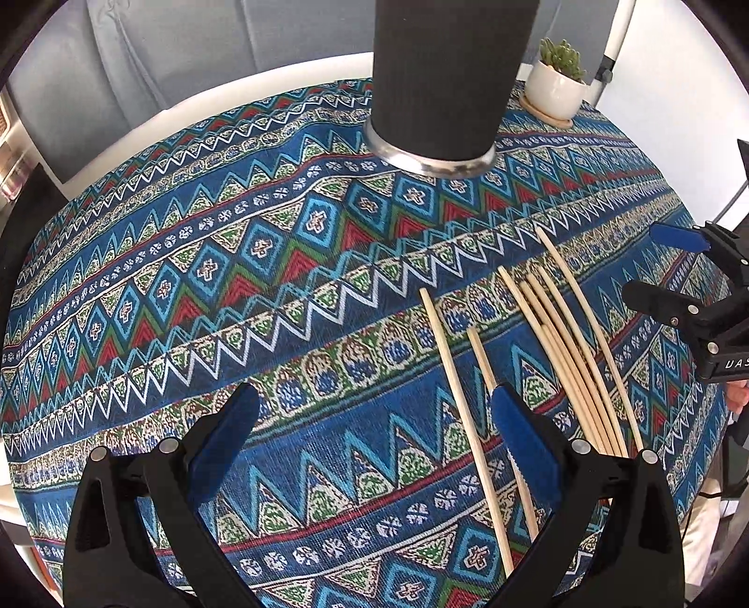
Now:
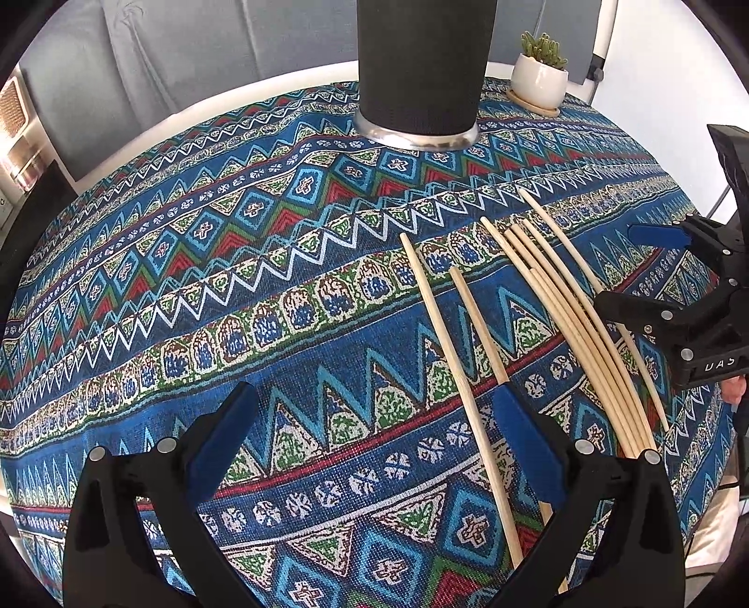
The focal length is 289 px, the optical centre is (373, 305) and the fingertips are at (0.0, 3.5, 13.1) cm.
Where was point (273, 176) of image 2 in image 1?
[279, 204]
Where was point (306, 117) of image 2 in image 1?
[312, 128]
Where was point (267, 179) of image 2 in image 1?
[273, 208]
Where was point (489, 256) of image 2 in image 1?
[505, 313]
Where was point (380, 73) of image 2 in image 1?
[396, 85]
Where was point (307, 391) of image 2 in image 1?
[336, 454]
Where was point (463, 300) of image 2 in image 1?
[479, 361]
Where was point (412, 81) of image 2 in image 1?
[433, 101]
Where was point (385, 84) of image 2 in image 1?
[401, 99]
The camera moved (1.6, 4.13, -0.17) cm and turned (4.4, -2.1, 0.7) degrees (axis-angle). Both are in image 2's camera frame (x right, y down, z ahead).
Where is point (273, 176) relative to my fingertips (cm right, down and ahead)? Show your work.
In image 1: (279, 204)
Lens distortion: too large to triangulate
Estimated depth ≈ 18.8 cm
Right of the camera ≈ -7.4 cm
Down from the camera ≈ -9.5 cm
Offset = (right, down, depth) - fingertips = (-7.4, -9.5, 18.8) - (0.0, 3.5, 13.1) = (-7.4, -13.0, 5.7) cm
Between the fingers? no
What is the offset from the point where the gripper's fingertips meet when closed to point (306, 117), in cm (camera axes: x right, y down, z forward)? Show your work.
In image 1: (312, 128)
Lens distortion: too large to triangulate
Estimated depth ≈ 21.7 cm
Right of the camera ≈ -6.1 cm
Down from the camera ≈ -17.1 cm
Offset = (right, down, depth) - fingertips = (-6.1, -17.1, 21.7) - (0.0, 3.5, 13.1) = (-6.1, -20.6, 8.6) cm
Between the fingers? no
